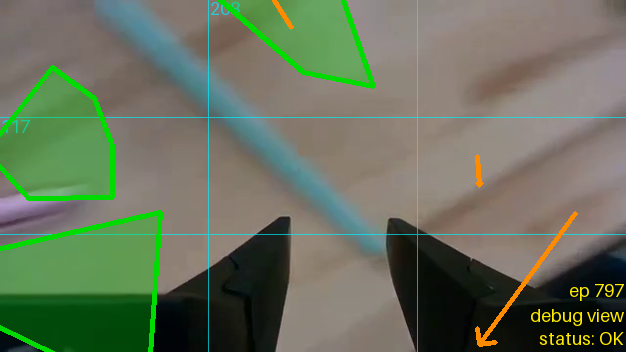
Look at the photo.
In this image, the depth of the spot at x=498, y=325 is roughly 5.3cm.
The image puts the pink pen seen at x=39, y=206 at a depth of 12.6cm.
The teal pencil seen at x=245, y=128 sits 13.6cm from the camera.
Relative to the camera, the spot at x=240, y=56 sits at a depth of 12.6cm.
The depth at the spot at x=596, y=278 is 23.5cm.
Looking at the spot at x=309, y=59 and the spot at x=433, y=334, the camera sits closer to the spot at x=433, y=334.
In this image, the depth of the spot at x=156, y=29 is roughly 11.6cm.
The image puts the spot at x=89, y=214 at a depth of 13.3cm.
